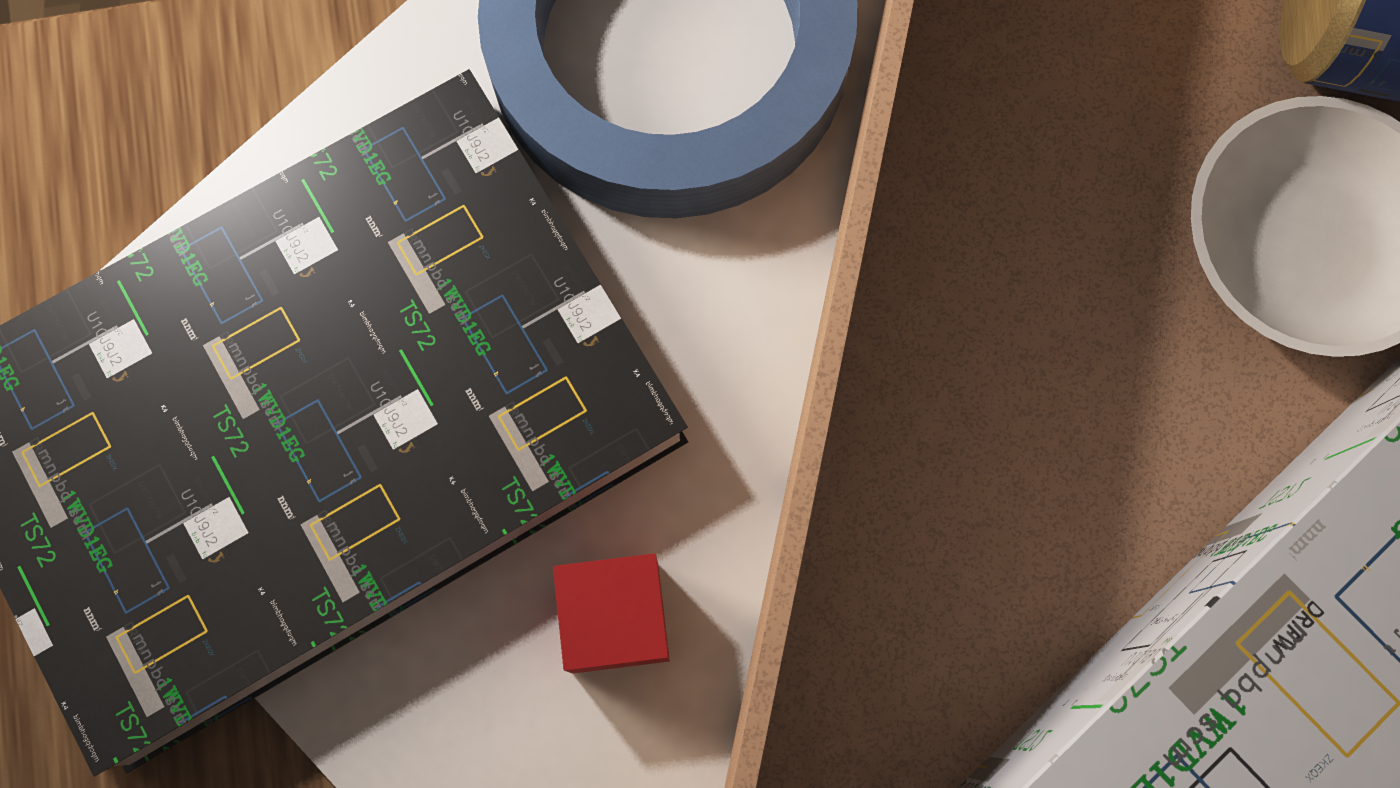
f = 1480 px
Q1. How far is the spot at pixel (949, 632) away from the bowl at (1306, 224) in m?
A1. 0.158

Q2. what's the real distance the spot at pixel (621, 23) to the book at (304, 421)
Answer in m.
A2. 0.154

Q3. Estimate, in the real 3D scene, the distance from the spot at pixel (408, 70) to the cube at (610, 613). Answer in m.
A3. 0.178

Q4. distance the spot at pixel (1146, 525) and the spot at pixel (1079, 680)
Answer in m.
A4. 0.052

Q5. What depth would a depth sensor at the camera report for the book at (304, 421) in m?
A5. 0.401

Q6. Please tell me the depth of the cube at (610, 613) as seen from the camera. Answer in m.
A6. 0.385

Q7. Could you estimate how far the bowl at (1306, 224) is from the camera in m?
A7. 0.429

